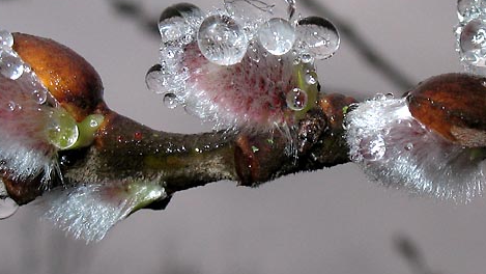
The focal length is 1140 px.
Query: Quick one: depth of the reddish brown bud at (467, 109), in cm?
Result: 6.0 centimetres
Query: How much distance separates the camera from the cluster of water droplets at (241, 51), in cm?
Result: 6.4 centimetres
